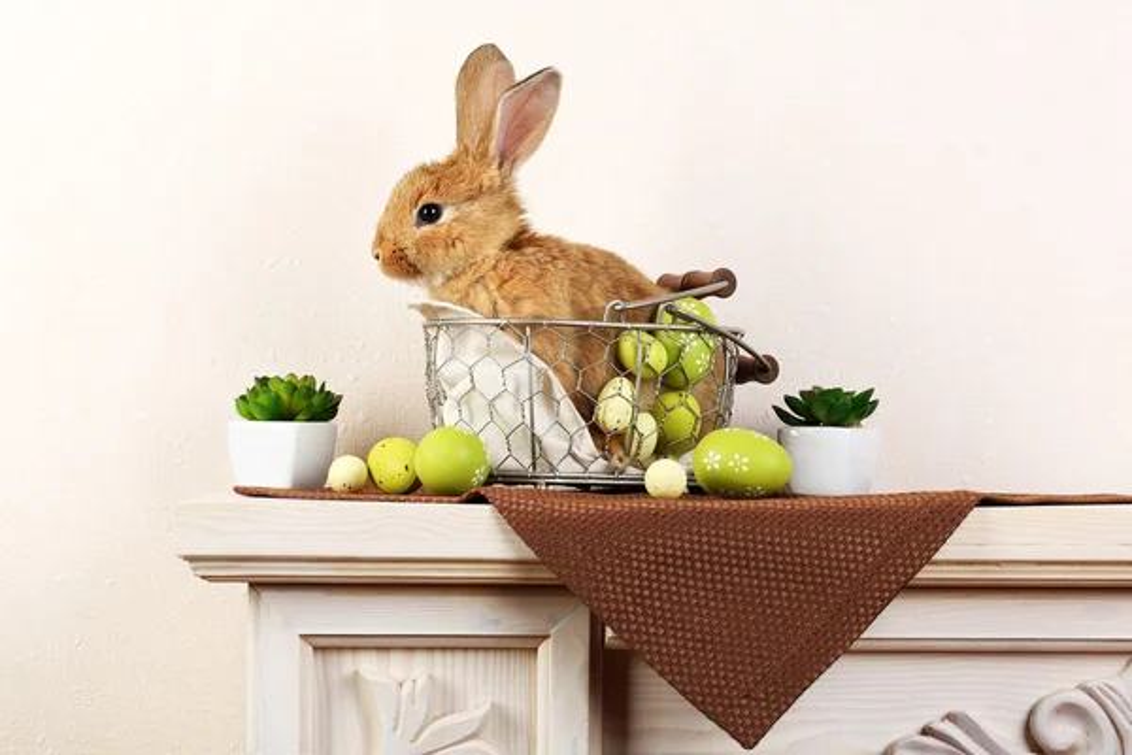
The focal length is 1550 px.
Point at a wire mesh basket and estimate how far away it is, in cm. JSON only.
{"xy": [591, 384], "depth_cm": 94.5}
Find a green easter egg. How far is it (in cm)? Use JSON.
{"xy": [740, 465], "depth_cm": 89.5}
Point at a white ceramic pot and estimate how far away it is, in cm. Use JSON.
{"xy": [282, 453], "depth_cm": 93.6}
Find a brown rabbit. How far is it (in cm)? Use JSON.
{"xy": [499, 242], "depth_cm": 98.6}
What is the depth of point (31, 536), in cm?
111.7
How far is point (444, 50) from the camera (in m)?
1.15
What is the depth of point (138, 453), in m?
1.12
